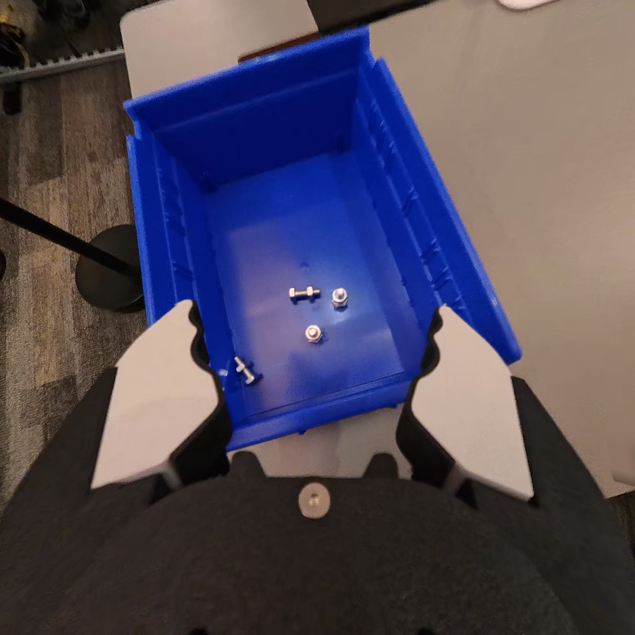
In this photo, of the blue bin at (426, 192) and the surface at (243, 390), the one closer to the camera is the blue bin at (426, 192).
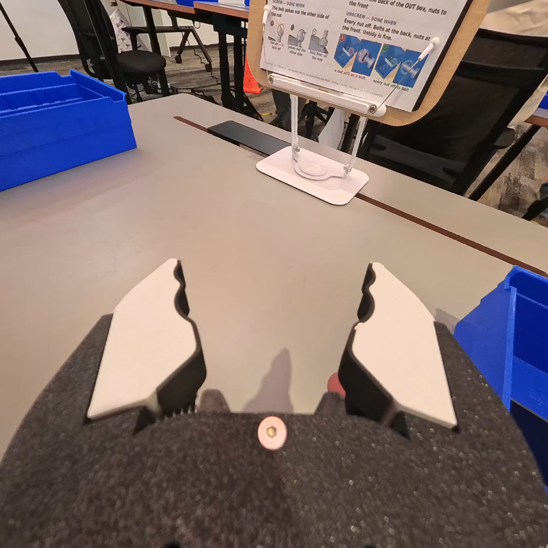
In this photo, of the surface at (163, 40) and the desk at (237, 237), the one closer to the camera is the desk at (237, 237).
